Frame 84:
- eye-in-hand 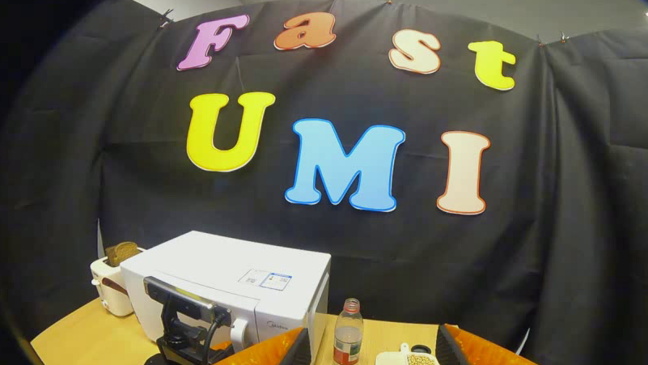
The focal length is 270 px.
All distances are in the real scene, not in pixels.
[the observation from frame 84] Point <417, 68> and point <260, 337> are 93.1 cm apart.
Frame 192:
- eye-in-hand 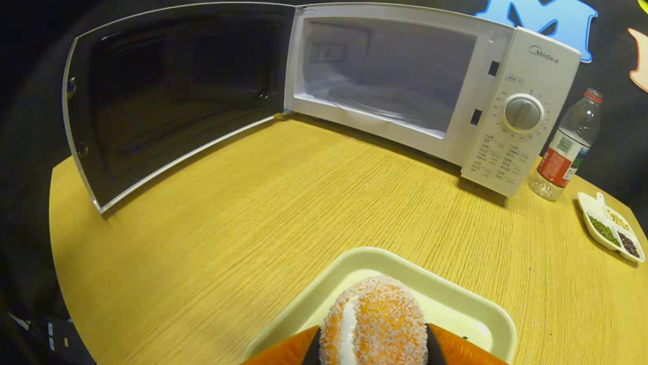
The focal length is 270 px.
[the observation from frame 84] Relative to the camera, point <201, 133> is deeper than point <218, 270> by 38.3 cm.
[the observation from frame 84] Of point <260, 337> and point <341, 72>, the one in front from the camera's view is point <260, 337>.
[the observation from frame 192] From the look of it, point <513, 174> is 25.7 cm from the camera.
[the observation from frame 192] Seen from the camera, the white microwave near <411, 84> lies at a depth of 34.0 cm.
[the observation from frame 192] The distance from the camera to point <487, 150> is 26.2 cm.
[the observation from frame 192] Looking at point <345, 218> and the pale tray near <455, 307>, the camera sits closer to the pale tray near <455, 307>.
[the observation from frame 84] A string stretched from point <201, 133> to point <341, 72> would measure 52.9 cm.
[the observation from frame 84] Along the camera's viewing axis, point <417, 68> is 76.4 cm out.
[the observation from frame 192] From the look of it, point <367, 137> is 39.6 cm from the camera.
